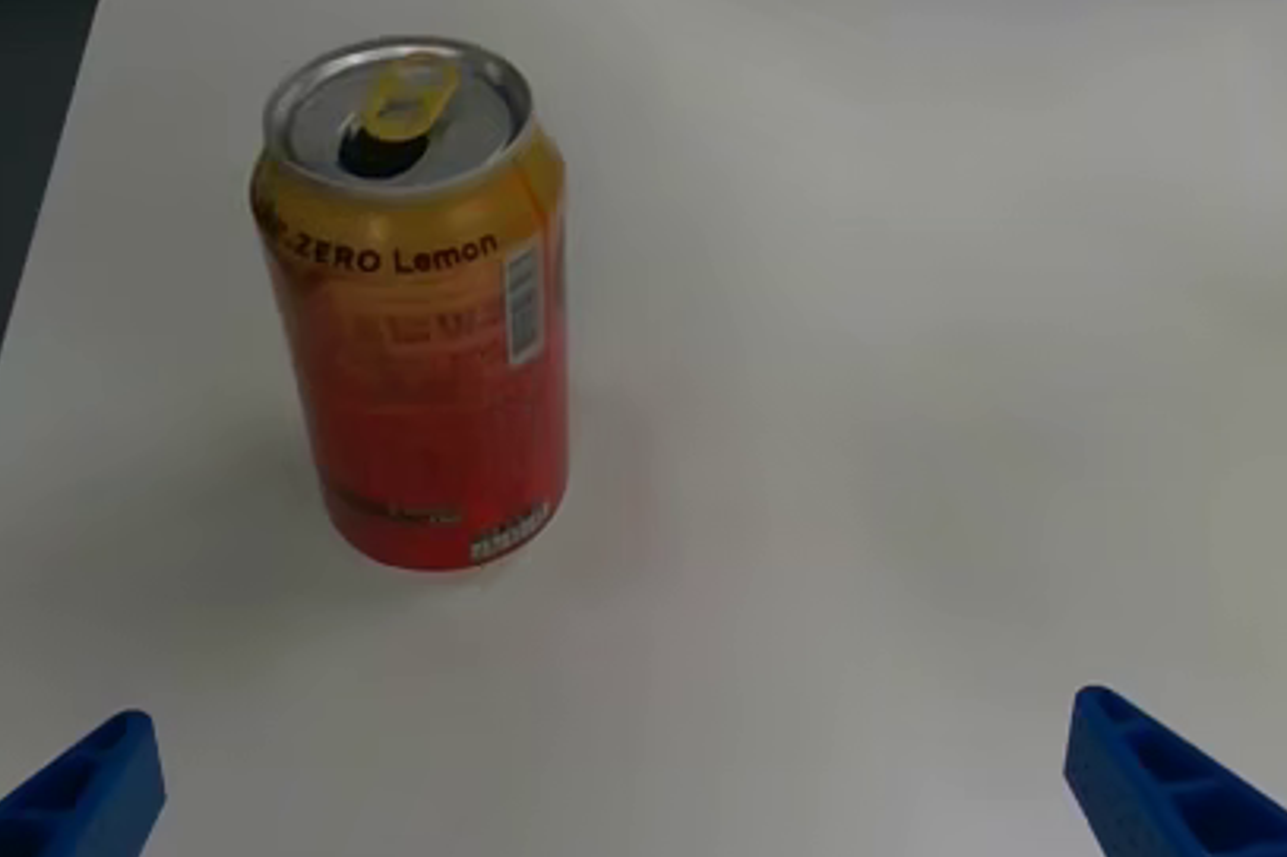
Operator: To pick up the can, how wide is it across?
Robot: 6.0 cm
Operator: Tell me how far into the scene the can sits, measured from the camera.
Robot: 23.9 cm
